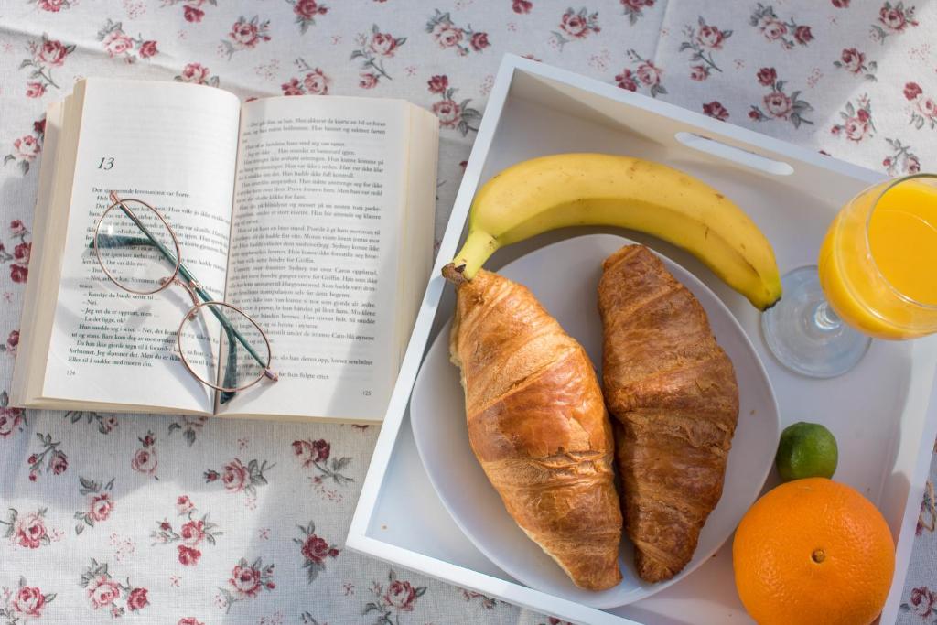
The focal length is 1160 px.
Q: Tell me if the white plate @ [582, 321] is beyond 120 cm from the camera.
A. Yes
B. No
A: B
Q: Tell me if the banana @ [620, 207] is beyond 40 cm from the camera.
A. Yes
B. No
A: A
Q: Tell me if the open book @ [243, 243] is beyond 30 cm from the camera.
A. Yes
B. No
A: A
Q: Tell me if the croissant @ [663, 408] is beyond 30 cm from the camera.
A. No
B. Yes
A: B
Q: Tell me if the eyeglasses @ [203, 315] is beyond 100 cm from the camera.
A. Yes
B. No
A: B
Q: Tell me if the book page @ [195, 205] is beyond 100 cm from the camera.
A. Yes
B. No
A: B
